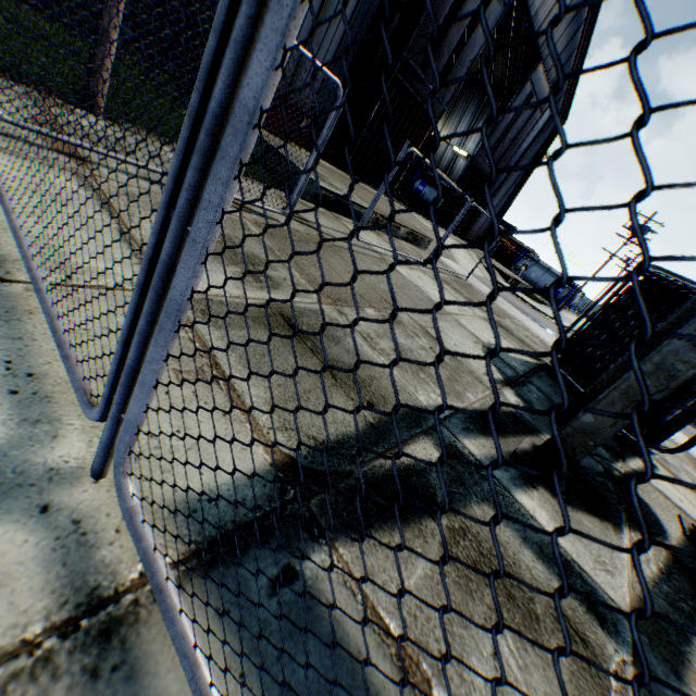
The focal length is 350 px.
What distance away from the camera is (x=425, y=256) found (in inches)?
501

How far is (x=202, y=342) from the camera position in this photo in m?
2.49

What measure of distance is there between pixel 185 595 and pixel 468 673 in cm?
138

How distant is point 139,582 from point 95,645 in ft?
0.65

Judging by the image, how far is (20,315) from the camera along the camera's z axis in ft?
6.13

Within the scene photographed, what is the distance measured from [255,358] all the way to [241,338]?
0.23 metres

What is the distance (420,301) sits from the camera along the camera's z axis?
6875 mm

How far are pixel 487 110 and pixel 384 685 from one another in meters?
38.4

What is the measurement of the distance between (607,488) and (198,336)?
5.14 meters

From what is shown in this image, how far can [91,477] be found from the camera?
1.45 meters

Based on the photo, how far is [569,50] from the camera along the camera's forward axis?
2156 cm

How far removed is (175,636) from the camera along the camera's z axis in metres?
1.08

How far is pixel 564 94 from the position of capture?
24594mm

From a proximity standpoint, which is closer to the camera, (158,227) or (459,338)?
(158,227)

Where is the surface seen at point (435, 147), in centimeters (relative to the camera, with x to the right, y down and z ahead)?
(13, -31, 53)

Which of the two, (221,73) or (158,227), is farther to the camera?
(158,227)

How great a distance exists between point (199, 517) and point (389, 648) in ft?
3.39

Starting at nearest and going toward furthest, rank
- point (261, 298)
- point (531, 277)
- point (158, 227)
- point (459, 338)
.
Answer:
1. point (158, 227)
2. point (261, 298)
3. point (459, 338)
4. point (531, 277)

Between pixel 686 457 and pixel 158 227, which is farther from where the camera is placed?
pixel 686 457

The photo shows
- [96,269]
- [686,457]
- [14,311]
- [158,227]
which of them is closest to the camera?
[158,227]

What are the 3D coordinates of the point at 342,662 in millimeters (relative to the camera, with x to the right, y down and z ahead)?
(-24, 1279, 1414)

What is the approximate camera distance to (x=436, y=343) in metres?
5.37

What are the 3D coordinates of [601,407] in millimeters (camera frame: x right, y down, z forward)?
(2478, 578, 3396)
